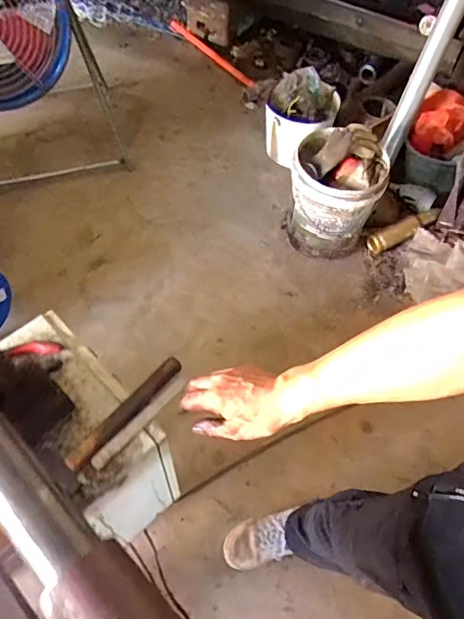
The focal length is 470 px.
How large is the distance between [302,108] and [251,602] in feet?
5.089

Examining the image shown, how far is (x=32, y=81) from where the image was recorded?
1.534 meters

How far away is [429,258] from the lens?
1.529 meters

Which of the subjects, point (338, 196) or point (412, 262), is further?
point (412, 262)

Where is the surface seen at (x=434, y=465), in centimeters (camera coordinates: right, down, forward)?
(55.8, 43.1, 131.0)

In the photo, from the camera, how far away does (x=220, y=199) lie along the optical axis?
70.05 inches

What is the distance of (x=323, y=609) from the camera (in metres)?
1.117

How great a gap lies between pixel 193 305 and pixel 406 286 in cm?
71.8

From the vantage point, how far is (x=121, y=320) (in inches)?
57.42

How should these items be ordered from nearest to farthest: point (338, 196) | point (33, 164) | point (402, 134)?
point (338, 196), point (402, 134), point (33, 164)

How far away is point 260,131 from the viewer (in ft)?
6.576

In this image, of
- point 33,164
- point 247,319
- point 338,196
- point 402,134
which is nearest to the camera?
point 338,196

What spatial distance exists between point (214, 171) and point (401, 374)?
1533mm

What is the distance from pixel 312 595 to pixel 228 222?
1184mm

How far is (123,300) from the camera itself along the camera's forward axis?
1586 mm

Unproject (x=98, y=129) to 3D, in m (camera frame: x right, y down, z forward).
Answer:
(-0.587, -0.793, 2.068)

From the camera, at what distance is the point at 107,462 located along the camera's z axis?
66.5 cm

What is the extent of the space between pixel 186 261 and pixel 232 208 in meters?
0.295

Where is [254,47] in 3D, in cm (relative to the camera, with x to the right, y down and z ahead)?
(10.7, -124.0, 221.1)

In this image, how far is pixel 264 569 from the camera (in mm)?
1146

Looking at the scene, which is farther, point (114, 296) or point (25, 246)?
point (25, 246)

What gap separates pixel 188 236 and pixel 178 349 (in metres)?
0.514

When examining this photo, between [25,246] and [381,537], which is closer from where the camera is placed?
[381,537]
